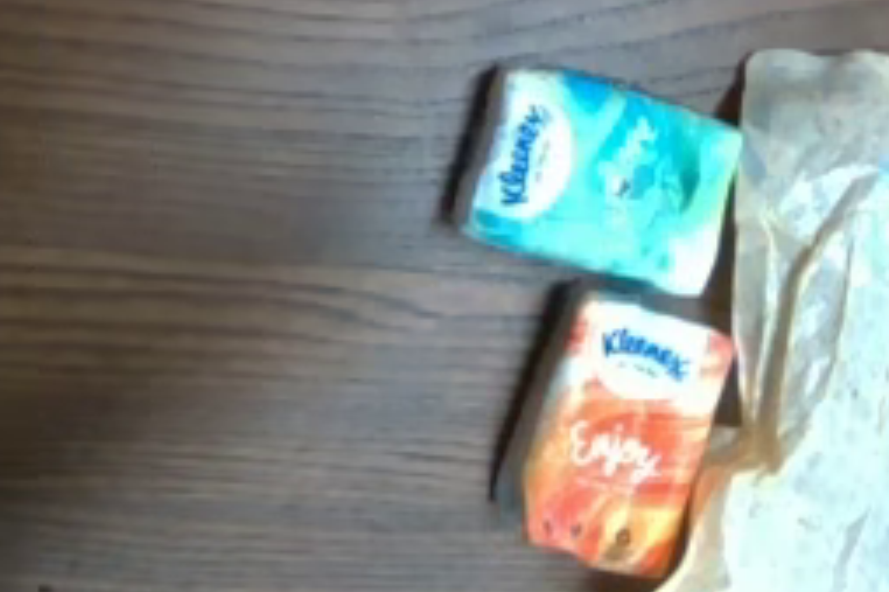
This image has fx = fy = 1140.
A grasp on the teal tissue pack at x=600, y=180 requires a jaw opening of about 53 mm.
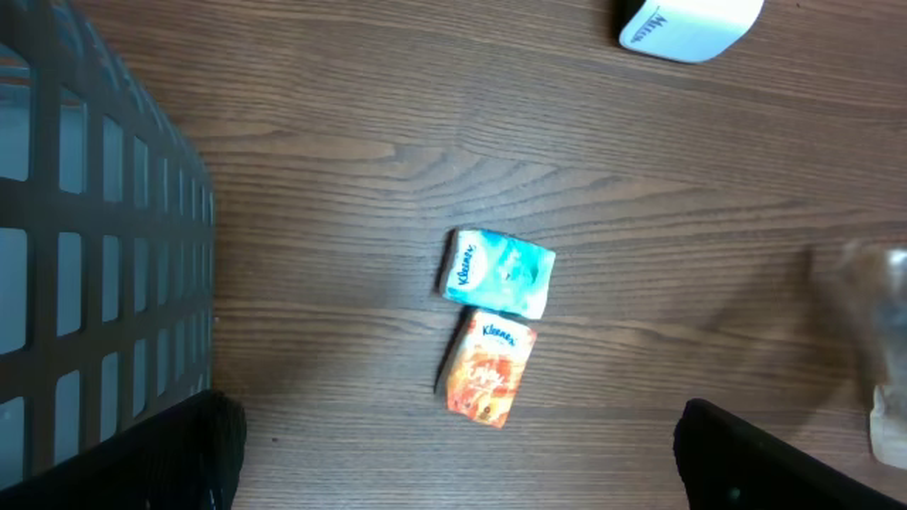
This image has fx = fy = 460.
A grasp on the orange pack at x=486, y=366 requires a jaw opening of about 54 mm.
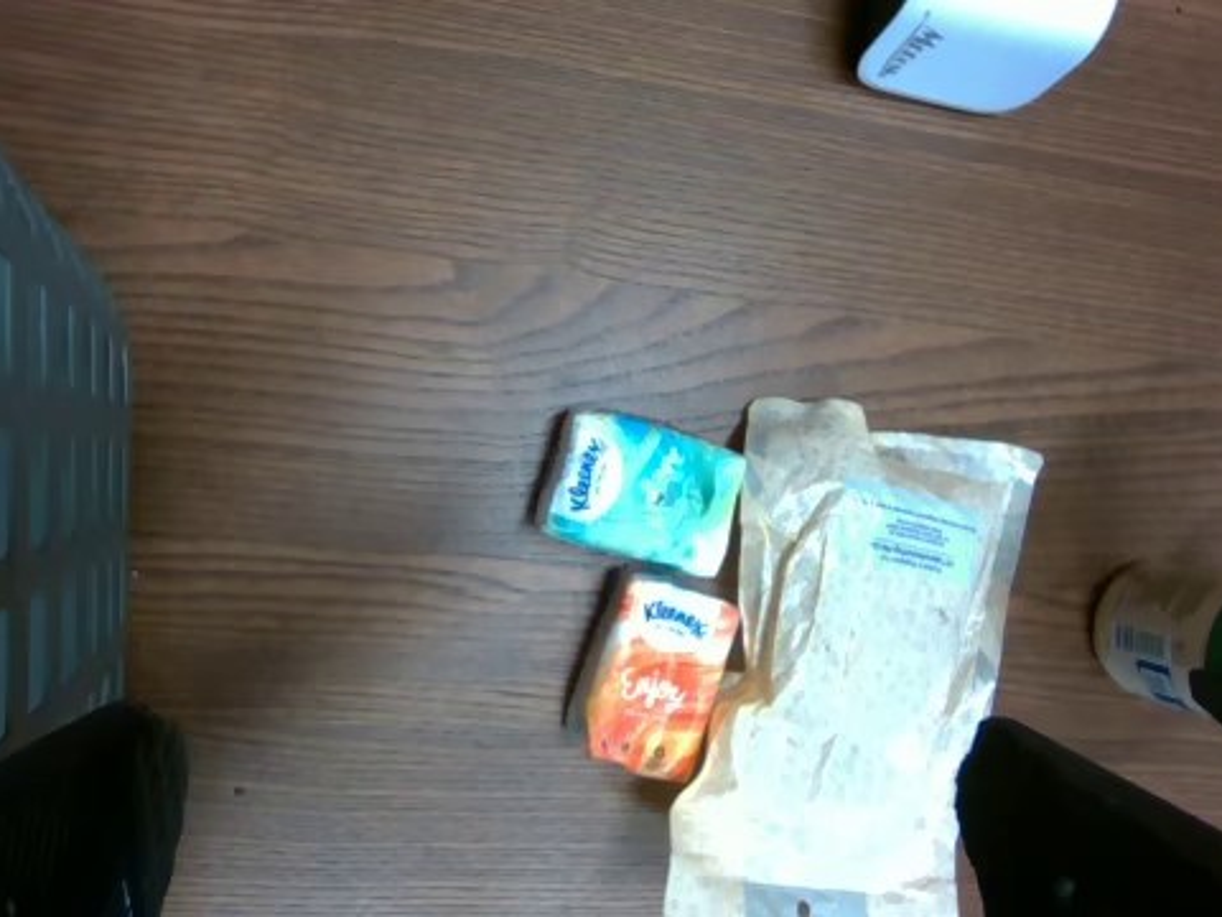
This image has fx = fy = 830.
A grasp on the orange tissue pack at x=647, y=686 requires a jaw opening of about 54 mm.
